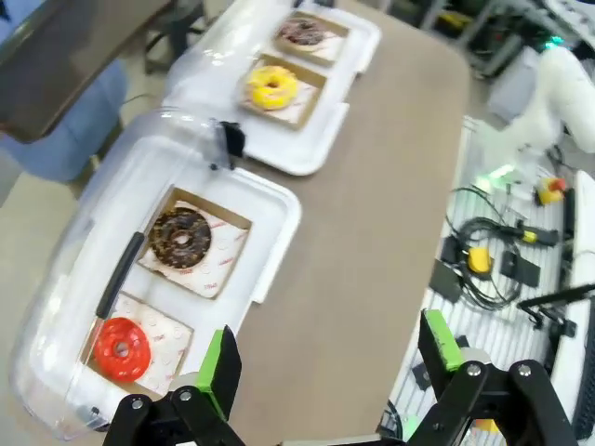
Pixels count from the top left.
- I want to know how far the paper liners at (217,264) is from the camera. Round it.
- 19 inches
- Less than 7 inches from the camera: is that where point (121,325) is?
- no
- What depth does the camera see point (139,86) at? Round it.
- 63 inches
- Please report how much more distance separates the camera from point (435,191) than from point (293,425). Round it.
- 6 inches
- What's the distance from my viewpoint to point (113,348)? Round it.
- 16 inches
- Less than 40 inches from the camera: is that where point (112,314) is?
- yes
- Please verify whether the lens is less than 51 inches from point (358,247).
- yes
